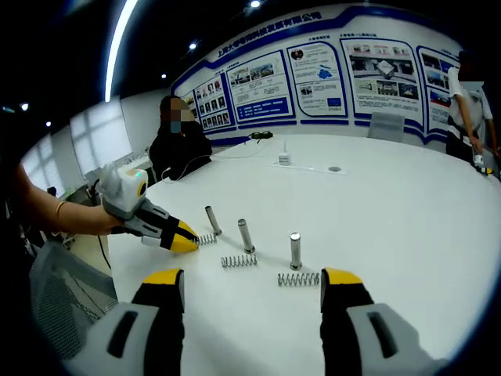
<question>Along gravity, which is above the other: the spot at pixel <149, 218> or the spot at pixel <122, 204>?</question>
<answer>The spot at pixel <122, 204>.</answer>
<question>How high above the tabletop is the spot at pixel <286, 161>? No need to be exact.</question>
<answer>2cm.</answer>
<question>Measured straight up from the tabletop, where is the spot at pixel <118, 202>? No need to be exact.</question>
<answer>13cm.</answer>
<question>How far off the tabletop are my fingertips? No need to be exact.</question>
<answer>8cm.</answer>
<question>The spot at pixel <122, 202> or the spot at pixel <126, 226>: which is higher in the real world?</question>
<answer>The spot at pixel <122, 202>.</answer>
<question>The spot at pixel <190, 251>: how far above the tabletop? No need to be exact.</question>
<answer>0cm.</answer>
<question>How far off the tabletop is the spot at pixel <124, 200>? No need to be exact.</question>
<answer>13cm.</answer>
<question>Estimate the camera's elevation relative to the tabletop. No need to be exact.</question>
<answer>19cm.</answer>
